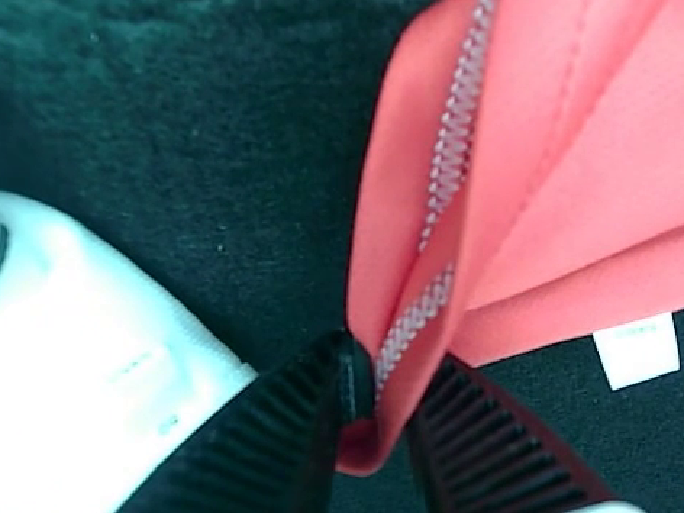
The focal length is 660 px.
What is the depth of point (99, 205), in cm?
13.5
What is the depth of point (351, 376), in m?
0.124
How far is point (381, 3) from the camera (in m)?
0.115
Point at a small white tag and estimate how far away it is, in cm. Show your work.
Pixel: (634, 349)
Edge pixels: (602, 362), (675, 342)
Size in pixels = √((675 - 602)² + (362 - 342)²) = 76 px
True size ≈ 2.1 cm
Depth = focal length · true size / size in pixels = 660 · 2.1 / 76 = 18.2 cm
